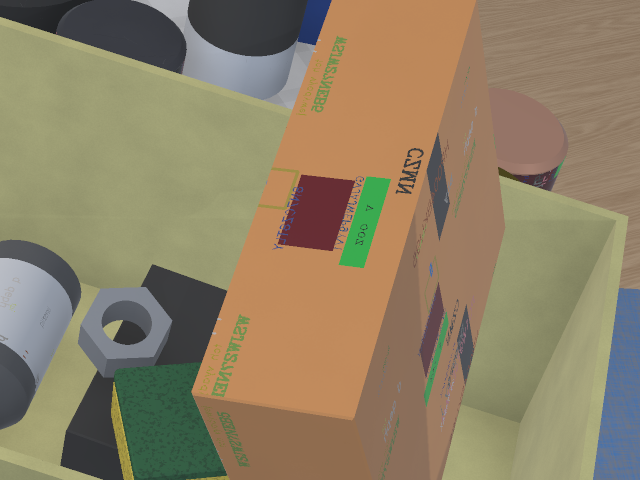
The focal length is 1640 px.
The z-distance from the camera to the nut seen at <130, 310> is 80.5 centimetres.
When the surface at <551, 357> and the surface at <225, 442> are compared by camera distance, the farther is the surface at <551, 357>.
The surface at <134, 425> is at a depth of 73.8 centimetres.
